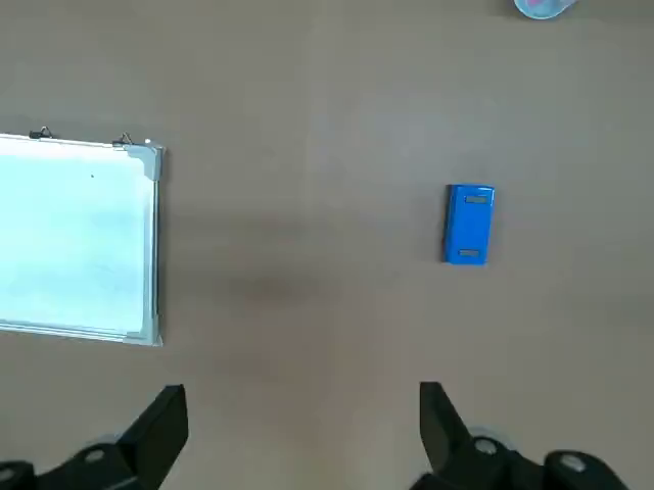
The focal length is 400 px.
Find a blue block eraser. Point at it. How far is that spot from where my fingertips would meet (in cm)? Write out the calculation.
Where the fingertips would meet: pixel (306, 385), depth ≈ 15.6 cm
Blue block eraser: pixel (471, 199), depth ≈ 52.3 cm
Ahead = object depth - fingertip depth = 52.3 - 15.6 = 36.7 cm
Right of the fingertips ≈ 19.8 cm
Down from the fingertips ≈ -11.7 cm
Total distance = √(ahead² + right² + down²) = √(36.7² + 19.8² + (-11.7)²) = 43.3 cm
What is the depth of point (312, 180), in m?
0.560
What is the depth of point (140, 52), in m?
0.540
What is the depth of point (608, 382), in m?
0.593
